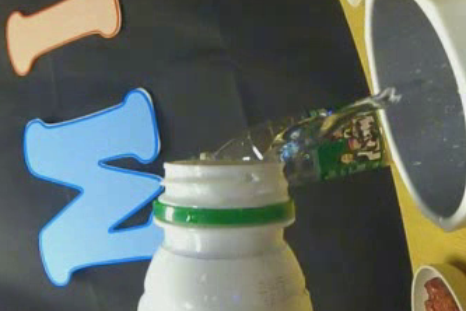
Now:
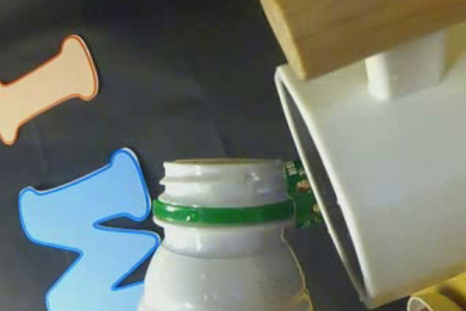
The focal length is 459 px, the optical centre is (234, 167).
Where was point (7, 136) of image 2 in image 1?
[21, 67]
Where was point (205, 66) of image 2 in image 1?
[232, 17]
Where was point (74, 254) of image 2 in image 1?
[75, 191]
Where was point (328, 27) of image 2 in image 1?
out of view
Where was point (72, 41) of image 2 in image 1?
out of view
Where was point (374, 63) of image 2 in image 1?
out of view
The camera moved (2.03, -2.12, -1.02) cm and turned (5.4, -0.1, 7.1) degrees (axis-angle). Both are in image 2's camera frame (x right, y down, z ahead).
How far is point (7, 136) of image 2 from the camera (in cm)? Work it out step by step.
Same point in image 1: (21, 67)
Lens distortion: too large to triangulate
Depth by eye ≈ 97.7 cm
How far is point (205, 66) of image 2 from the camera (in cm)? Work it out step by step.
Same point in image 1: (232, 17)
Lens distortion: too large to triangulate
Depth by eye ≈ 89.8 cm
